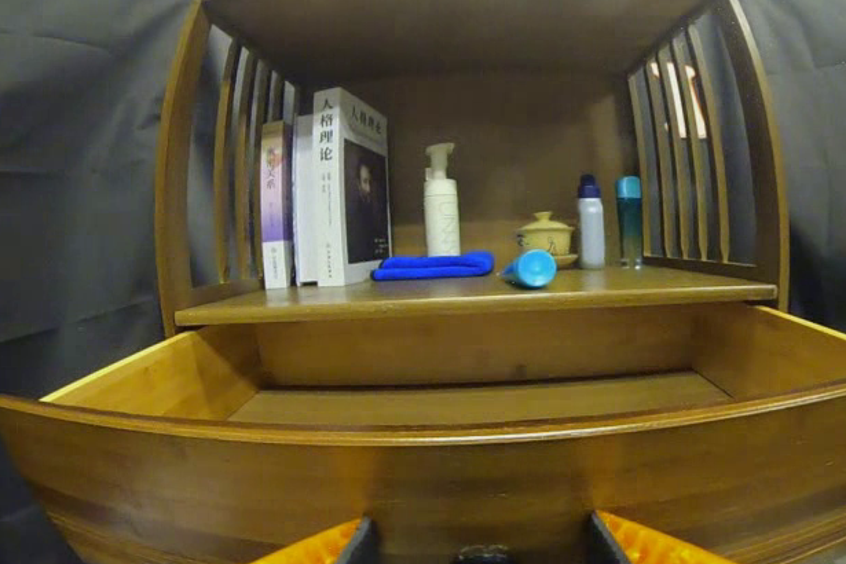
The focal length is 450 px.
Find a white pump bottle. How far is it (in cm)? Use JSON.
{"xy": [442, 202], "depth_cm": 55.2}
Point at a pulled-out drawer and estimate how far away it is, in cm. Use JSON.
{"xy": [475, 478], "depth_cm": 13.5}
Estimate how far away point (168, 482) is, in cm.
13.8
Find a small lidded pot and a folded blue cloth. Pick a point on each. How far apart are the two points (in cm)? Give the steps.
Small lidded pot: at (546, 234), depth ≈ 54.1 cm
Folded blue cloth: at (432, 264), depth ≈ 52.3 cm
Gap in the image plane ≈ 14.7 cm
Depth gap = 54.1 - 52.3 = 1.8 cm
Straight-line distance = √(gap in the image plane² + depth gap²) = √(14.7² + 1.8²) = 14.8 cm
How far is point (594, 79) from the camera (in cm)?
60.9
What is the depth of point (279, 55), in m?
0.457
